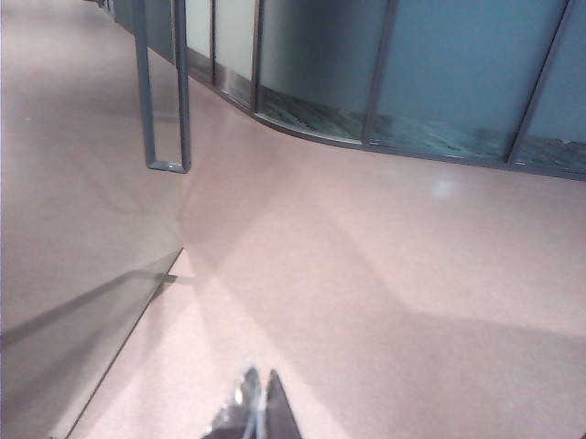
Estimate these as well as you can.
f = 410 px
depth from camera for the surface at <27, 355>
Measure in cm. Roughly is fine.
76 cm
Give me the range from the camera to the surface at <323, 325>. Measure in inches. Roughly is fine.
53 in
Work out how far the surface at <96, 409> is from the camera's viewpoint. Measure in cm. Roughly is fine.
102 cm
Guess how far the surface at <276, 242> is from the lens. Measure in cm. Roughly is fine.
174 cm
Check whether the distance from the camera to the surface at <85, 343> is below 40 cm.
no
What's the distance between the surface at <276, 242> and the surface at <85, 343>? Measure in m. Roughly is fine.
0.89 m
